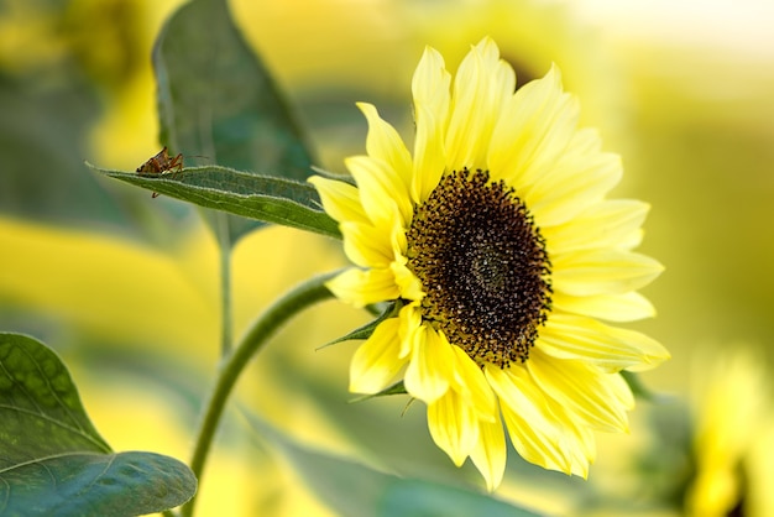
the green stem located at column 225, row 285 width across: 0.003 m
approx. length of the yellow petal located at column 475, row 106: 0.034 m
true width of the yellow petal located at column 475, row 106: 0.013 m
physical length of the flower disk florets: 0.054 m
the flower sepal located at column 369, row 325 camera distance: 0.363 m
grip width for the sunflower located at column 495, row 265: 0.114 m
